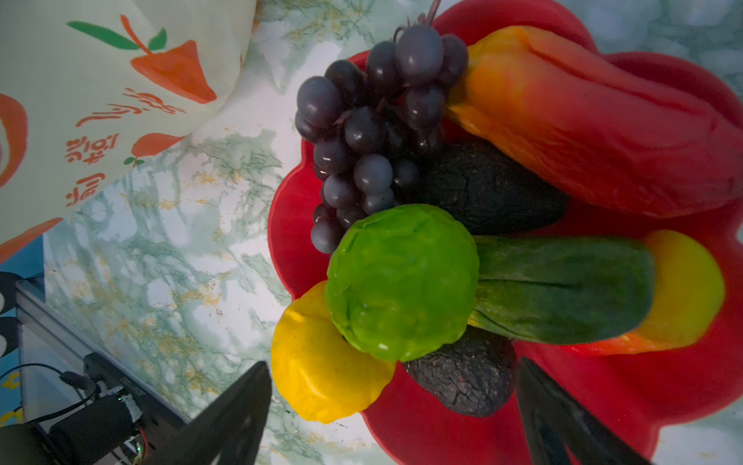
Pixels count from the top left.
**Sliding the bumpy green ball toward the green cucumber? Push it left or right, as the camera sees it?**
right

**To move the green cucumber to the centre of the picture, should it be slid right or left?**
left

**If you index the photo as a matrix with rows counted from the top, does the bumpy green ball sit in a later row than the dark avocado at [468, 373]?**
no

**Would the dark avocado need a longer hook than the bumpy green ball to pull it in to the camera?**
yes

